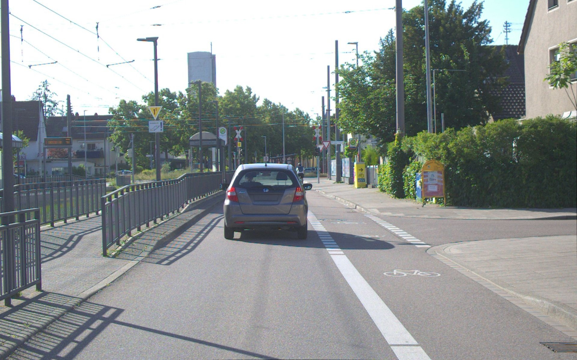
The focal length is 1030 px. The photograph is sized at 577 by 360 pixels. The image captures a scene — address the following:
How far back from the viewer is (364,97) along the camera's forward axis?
161 ft

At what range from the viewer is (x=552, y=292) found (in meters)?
12.0

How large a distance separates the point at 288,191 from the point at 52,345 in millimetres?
11122

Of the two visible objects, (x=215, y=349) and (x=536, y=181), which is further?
(x=536, y=181)

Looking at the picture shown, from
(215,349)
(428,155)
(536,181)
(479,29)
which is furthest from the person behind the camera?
(479,29)

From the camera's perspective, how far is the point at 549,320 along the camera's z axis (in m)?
10.2

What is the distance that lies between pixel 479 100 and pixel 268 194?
31185mm

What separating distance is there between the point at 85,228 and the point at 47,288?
9.79 metres

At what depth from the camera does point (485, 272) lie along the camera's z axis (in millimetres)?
14408

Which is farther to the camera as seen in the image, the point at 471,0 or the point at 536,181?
the point at 471,0

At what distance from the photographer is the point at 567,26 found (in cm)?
3757

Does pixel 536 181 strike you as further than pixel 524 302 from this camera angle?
Yes

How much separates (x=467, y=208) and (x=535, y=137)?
9.86 feet

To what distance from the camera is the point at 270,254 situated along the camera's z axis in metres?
17.3

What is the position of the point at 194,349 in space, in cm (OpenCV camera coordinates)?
(-77, 143, 856)

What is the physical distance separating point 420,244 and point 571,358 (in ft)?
36.6

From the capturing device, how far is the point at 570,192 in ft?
98.0

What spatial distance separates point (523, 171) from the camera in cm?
3062

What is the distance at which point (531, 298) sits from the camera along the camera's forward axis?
37.7 ft

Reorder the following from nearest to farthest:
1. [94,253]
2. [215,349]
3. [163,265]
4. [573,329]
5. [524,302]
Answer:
1. [215,349]
2. [573,329]
3. [524,302]
4. [163,265]
5. [94,253]

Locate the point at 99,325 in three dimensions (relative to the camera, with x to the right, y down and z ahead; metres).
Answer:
(-1.76, 1.40, 9.68)

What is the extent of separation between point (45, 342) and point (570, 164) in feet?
77.4

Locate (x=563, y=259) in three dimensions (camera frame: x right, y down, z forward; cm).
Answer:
(410, 123, 1526)
